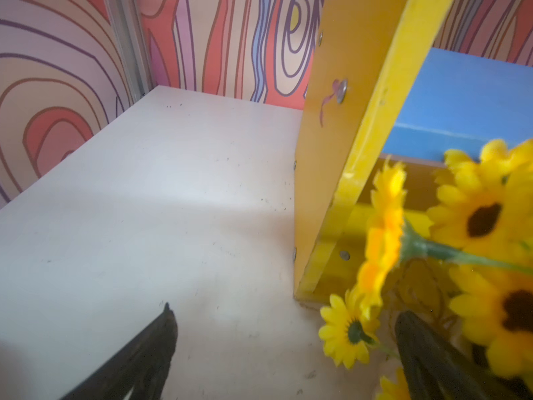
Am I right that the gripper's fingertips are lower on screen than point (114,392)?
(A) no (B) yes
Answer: (A) no
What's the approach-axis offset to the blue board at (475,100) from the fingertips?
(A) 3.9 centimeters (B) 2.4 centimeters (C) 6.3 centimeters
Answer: (C) 6.3 centimeters
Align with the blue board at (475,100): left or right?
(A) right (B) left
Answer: (A) right
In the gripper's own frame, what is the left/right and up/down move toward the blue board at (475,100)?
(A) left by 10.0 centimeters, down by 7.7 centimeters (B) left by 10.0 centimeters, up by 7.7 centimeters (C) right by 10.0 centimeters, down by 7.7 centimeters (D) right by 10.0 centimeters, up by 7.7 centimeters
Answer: (D) right by 10.0 centimeters, up by 7.7 centimeters
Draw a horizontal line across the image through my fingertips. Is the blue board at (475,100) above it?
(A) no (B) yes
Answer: (B) yes
